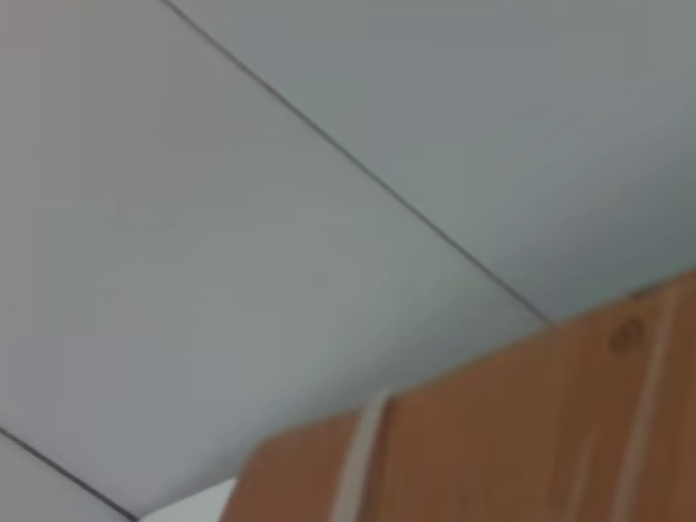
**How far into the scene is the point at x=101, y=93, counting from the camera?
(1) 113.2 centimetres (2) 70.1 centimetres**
2

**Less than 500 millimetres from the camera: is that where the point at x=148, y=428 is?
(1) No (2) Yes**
1

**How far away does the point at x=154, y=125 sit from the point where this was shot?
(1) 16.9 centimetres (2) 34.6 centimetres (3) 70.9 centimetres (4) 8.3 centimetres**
3

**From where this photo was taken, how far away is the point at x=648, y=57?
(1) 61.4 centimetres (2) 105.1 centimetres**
1

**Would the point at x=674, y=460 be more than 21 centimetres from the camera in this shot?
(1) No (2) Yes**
2

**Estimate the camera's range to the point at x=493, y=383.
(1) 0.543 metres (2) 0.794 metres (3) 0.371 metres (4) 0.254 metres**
3

